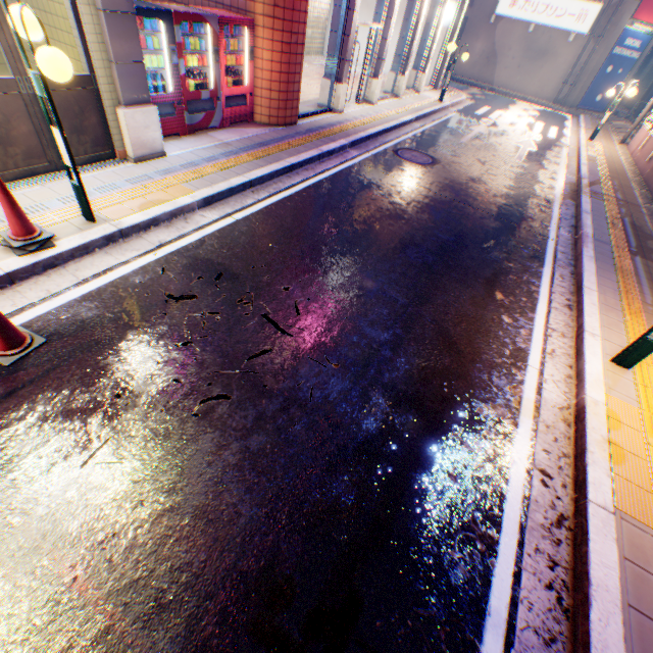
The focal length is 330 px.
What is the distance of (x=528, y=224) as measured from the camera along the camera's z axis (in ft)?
25.4

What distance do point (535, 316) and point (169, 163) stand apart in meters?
7.07

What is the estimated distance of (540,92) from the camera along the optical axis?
78.4 ft

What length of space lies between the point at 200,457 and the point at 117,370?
1297 mm

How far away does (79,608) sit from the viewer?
2.08m

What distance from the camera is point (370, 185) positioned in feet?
25.6

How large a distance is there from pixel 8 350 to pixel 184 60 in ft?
21.1

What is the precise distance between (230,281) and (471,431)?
3533 millimetres

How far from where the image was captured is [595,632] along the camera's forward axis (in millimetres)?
2277

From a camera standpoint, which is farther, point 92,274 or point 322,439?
point 92,274

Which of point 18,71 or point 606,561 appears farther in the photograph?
point 18,71

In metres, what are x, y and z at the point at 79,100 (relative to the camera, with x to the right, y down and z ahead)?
(-3.82, -3.49, 5.04)

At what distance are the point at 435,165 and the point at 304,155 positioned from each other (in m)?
4.24

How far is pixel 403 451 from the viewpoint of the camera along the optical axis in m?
3.20

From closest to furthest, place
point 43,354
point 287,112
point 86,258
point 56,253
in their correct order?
point 43,354 < point 56,253 < point 86,258 < point 287,112

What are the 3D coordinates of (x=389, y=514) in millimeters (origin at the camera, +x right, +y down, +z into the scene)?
(534, 1602, 2779)

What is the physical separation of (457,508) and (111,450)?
3043 mm

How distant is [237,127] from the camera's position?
845 centimetres

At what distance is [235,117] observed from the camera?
8227mm

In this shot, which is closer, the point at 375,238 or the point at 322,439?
the point at 322,439

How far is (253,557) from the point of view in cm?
241

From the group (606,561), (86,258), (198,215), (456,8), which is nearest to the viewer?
(606,561)

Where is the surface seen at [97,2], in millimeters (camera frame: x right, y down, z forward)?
(-3226, -4562, 4598)
